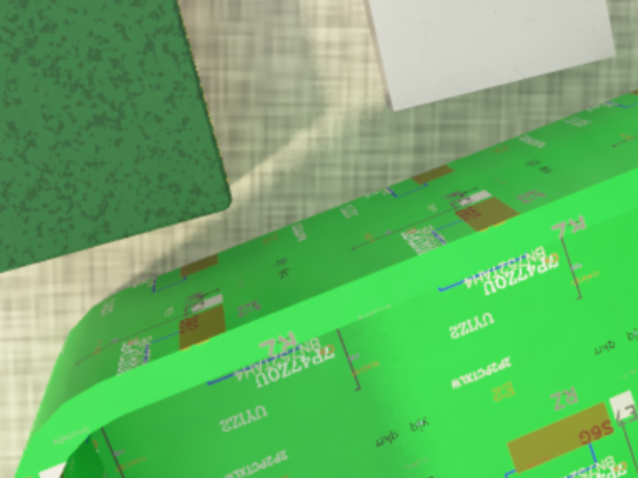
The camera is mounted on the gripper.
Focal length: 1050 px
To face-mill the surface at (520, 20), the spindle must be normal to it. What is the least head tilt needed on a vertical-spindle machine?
0°
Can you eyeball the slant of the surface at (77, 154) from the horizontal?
0°
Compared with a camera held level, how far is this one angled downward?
75°
